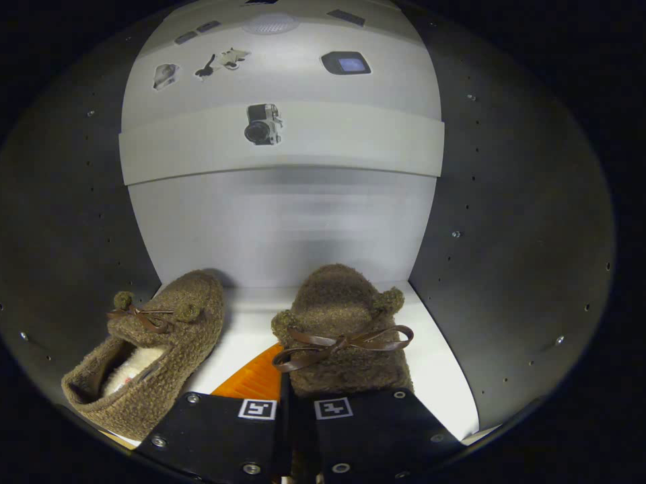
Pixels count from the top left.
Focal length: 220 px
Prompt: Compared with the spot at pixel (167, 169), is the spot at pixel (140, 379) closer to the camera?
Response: yes

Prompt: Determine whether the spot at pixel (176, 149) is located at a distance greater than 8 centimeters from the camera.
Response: yes

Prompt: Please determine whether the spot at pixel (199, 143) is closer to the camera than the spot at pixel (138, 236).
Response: yes

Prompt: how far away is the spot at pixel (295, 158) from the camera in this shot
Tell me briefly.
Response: The camera sees the spot at pixel (295, 158) at a depth of 18 centimeters.

